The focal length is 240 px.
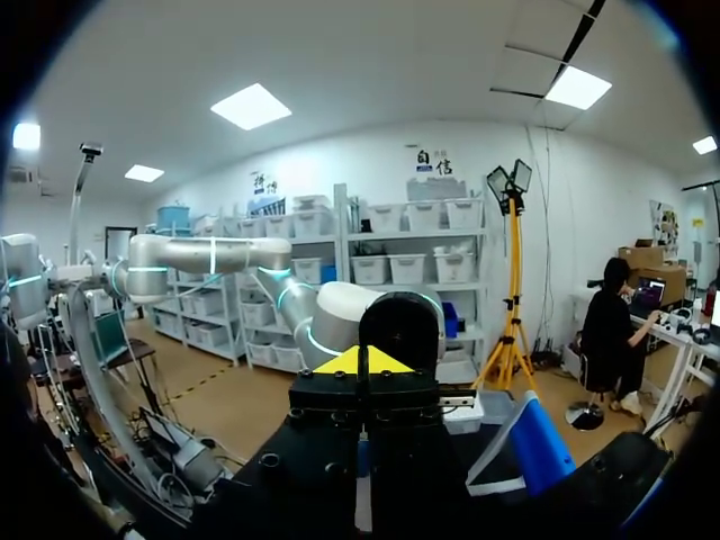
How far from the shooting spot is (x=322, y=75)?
1442 millimetres

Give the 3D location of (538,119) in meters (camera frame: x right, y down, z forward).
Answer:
(1.921, -1.582, 1.739)

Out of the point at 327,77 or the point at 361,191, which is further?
the point at 361,191

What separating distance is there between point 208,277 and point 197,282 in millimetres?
324

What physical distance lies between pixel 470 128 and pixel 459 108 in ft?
0.938

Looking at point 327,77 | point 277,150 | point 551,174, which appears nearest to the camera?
point 327,77

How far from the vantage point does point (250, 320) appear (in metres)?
2.195

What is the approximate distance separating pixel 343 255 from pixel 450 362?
4.281ft

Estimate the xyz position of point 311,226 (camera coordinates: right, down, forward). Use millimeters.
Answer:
(-480, -319, 2063)

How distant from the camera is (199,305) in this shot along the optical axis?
2442mm

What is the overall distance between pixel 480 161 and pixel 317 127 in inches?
70.99

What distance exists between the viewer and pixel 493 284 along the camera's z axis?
2072 millimetres

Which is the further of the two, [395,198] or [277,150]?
[277,150]

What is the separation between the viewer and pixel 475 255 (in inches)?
81.77

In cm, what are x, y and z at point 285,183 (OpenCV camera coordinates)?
(-94.7, -93.4, 260.6)

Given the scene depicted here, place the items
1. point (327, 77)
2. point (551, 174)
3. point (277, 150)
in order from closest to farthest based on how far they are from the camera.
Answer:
point (327, 77), point (551, 174), point (277, 150)

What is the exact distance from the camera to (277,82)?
4.708 feet

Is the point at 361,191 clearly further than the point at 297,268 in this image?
Yes

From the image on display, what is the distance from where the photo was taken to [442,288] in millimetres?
1740

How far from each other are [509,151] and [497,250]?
109.4 centimetres

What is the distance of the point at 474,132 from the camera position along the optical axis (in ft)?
6.788

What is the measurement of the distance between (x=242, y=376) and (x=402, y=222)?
7.272ft

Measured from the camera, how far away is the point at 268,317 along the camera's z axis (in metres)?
2.257
